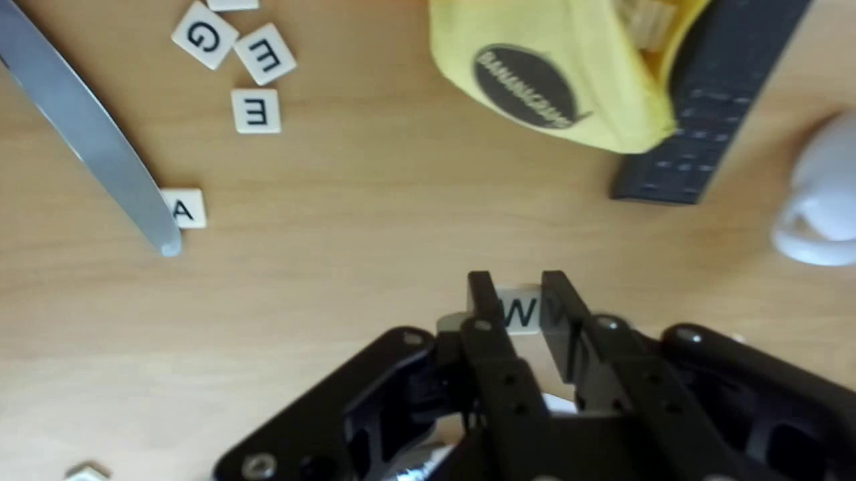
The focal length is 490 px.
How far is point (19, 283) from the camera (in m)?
0.237
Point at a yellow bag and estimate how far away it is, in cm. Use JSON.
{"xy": [595, 67], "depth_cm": 18.5}
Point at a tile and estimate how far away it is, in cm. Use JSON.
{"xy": [190, 212], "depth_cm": 22.8}
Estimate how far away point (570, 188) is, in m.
0.259
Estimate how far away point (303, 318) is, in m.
0.275
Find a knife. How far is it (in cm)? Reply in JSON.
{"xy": [92, 138], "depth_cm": 20.5}
